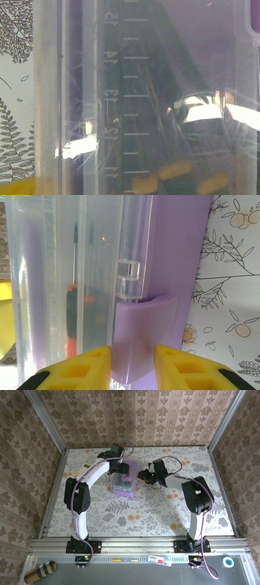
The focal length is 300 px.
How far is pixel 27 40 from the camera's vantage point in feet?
0.675

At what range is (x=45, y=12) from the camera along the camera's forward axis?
0.641 feet

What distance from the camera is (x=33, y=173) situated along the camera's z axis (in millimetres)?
211

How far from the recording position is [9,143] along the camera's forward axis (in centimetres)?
21.1

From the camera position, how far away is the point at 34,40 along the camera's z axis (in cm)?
20.5

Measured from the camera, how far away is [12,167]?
0.694 feet

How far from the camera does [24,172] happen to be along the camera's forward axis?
211 mm

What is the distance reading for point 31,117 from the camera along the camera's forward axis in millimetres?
208
